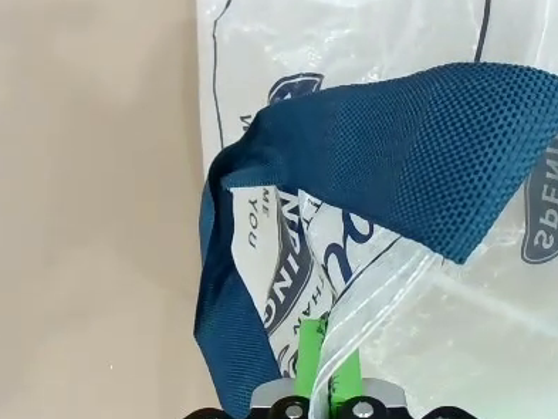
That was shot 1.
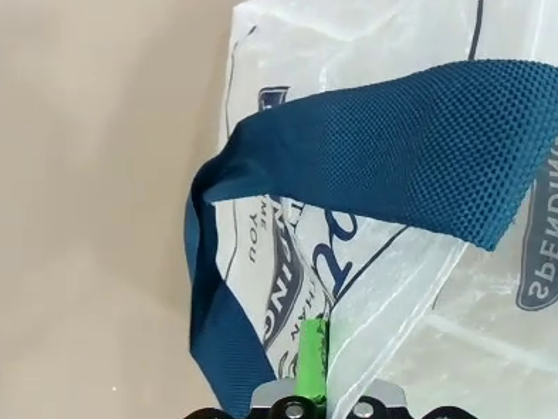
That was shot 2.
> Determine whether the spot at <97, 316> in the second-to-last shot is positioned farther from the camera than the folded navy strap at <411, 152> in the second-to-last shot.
Yes
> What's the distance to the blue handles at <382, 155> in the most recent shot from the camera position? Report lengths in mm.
~116 mm
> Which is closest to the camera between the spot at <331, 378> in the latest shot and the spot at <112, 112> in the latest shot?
The spot at <331, 378> in the latest shot
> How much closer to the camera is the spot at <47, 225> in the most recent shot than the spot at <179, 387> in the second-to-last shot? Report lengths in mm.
71 mm
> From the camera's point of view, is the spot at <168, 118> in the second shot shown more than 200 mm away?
Yes
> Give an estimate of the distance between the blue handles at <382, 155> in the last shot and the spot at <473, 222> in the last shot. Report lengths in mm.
~28 mm
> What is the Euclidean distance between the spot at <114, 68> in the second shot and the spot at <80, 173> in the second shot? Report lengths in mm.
~74 mm
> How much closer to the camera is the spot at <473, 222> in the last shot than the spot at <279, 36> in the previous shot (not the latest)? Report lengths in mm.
214 mm
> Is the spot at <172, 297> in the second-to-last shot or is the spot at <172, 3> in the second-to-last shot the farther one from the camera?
The spot at <172, 297> in the second-to-last shot
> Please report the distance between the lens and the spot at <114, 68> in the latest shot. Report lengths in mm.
~329 mm
